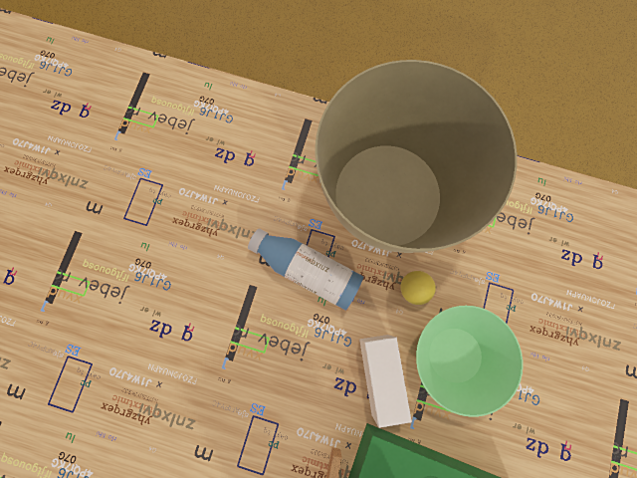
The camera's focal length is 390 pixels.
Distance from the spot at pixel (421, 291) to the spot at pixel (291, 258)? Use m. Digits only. 0.162
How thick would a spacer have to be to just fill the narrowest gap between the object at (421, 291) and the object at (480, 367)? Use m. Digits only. 0.023
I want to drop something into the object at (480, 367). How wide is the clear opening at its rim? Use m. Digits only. 0.120
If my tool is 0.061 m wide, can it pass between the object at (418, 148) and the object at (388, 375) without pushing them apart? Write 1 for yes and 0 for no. 1
